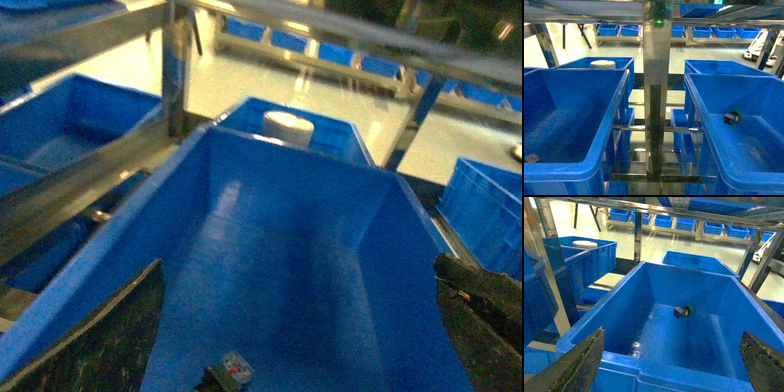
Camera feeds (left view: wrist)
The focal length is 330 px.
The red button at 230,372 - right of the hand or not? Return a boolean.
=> False
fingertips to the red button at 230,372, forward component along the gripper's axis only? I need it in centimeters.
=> 12.6 cm
